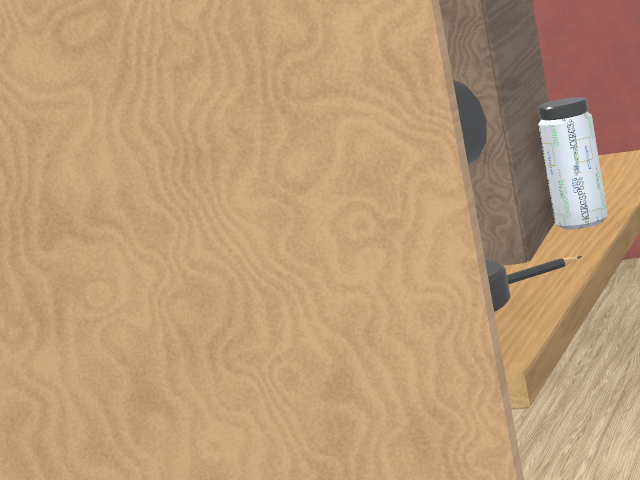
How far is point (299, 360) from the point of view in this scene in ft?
4.397

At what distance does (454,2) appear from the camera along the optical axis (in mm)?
1747

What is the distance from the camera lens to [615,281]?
459.5 cm

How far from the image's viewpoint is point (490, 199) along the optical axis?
178.7 centimetres

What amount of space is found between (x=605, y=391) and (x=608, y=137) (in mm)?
1245

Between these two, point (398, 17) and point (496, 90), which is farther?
point (496, 90)

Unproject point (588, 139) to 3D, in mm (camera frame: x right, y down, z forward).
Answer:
(300, -112, 1886)

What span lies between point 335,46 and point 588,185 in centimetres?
69.4

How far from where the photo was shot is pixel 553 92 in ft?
15.585

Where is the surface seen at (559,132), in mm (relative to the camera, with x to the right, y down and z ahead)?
(267, -120, 1879)

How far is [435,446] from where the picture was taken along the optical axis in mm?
1320

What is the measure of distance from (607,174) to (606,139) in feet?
8.535

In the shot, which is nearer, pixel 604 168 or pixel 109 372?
pixel 109 372

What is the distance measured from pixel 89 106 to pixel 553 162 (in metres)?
0.708

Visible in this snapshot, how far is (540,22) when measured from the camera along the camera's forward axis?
4.713 m

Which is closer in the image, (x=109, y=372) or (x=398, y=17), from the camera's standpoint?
(x=398, y=17)

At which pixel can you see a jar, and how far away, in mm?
(572, 163), 1884 mm

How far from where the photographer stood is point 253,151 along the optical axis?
51.51 inches
